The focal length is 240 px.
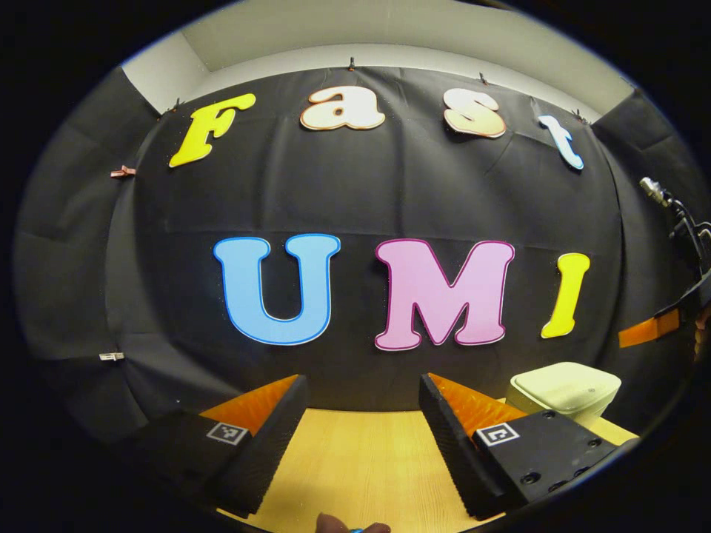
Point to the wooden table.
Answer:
(359, 467)

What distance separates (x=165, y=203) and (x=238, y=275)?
38.1 cm

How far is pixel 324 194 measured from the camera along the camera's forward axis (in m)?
0.512

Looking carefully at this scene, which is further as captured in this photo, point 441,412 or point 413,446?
point 413,446

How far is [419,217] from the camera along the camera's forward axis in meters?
0.507

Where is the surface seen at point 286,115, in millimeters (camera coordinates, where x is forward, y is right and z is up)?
(515, -194, 475)

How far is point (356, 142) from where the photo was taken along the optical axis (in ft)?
1.672

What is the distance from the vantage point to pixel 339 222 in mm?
512

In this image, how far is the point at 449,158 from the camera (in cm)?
50.5

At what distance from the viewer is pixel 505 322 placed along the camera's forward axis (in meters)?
0.503

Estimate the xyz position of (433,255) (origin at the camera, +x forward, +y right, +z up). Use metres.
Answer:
(0.511, 0.175, 0.030)

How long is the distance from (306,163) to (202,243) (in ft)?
1.143

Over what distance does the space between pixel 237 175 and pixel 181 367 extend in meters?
0.700

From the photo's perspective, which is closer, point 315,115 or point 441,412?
point 441,412

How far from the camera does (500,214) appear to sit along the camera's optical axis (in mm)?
505

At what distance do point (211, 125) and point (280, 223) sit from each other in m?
0.487

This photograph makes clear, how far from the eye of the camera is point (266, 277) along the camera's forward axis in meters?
0.521
